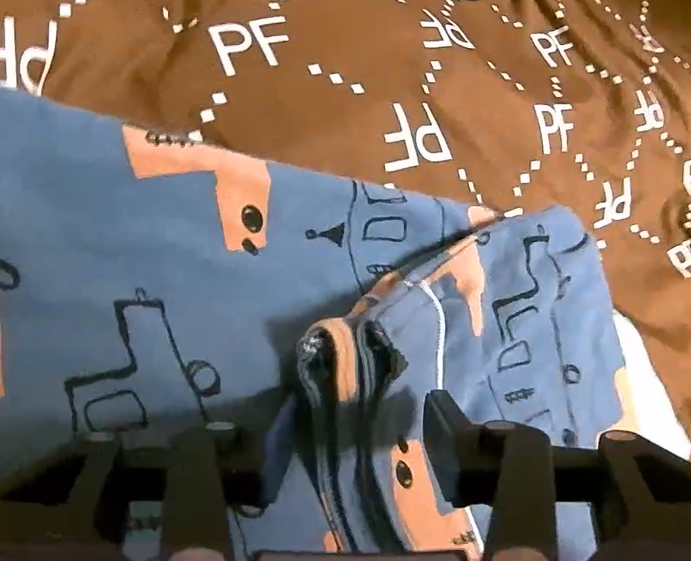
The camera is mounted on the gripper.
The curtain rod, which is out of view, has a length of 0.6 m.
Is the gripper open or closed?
The gripper is open.
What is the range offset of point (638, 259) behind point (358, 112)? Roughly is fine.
Approximately 4 inches.
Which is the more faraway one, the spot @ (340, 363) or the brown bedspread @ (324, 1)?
the brown bedspread
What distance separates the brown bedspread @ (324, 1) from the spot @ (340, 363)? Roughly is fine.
That's roughly 7 inches.
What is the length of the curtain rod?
The length of the curtain rod is 0.6 m.
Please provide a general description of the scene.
A blue fabric item with orange patches and dark outline drawings of vehicles lies partly folded over itself. Beneath it is a brown fabric printed with letters and dotted lines. The dark fingers of a gripper are visible along the bottom of the view.
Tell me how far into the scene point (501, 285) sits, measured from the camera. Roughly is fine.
It's about 8 inches away.
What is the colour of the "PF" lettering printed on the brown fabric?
White.
